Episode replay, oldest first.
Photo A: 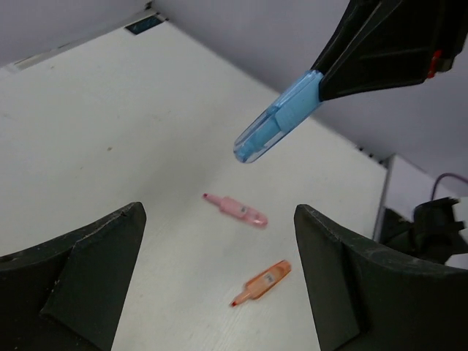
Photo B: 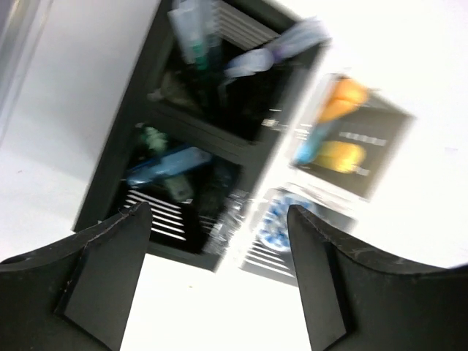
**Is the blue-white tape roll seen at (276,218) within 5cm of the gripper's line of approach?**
No.

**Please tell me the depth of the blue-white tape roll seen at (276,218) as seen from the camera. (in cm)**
26.2cm.

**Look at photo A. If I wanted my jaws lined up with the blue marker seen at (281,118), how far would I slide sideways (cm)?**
4.0cm right.

